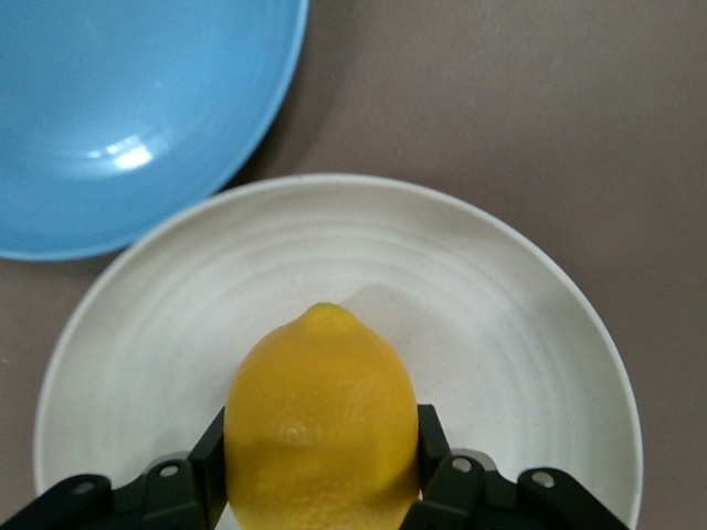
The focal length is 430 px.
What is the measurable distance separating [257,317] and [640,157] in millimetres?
165

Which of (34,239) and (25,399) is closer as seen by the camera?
(34,239)

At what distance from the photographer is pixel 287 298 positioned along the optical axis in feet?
0.54

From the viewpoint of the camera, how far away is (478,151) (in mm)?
173

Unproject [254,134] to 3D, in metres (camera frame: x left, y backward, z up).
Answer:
(0.034, -0.141, 0.044)

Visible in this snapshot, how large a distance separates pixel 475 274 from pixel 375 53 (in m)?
0.10

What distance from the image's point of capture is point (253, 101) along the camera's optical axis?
15.0 cm

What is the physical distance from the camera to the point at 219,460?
130 millimetres

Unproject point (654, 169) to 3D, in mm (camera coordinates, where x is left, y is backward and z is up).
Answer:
(-121, -171, 39)

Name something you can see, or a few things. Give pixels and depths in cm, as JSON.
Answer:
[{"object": "plate", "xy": [497, 320], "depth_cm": 15.5}, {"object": "lemon", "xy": [322, 420], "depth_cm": 11.6}]

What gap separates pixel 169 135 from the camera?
163 mm

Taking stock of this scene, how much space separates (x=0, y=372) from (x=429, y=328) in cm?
18.7

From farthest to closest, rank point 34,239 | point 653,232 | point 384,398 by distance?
point 653,232 > point 34,239 > point 384,398

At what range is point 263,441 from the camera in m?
0.12

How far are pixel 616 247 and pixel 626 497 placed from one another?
9.5 centimetres

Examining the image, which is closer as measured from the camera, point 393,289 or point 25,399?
point 393,289

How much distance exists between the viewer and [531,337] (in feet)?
0.50

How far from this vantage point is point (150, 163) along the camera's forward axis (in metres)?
0.16
